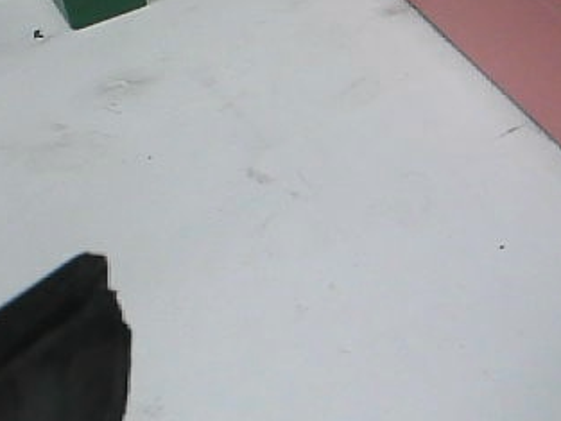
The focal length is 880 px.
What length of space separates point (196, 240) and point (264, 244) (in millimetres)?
34

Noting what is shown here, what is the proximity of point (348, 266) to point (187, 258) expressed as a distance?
0.080 m

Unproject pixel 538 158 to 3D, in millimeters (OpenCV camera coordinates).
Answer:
(143, -28, 475)

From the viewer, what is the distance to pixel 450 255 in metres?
0.442

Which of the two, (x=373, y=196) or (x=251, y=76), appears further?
(x=251, y=76)

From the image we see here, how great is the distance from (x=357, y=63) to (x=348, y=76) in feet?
0.040

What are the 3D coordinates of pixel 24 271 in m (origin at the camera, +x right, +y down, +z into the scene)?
(-0.122, 0.028, 0.447)

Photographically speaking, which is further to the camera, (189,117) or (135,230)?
(189,117)

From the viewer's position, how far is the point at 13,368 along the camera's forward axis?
0.088m

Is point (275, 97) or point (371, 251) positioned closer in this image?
point (371, 251)

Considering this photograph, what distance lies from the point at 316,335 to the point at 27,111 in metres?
0.212

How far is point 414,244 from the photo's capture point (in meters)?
0.447

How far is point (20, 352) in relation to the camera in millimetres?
90

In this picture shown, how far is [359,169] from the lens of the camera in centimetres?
47.6

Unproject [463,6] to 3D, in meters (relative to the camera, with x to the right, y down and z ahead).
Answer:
(0.104, -0.117, 0.489)

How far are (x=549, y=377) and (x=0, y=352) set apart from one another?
0.354m

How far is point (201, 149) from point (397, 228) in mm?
117

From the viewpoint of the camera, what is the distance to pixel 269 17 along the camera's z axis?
0.546 meters

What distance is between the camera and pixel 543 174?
1.536 feet

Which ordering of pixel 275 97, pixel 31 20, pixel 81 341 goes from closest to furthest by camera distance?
pixel 81 341 → pixel 275 97 → pixel 31 20

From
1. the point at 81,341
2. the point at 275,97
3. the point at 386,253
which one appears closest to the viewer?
the point at 81,341

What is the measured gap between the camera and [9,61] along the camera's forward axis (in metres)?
0.528

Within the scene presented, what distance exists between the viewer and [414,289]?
43.2 centimetres
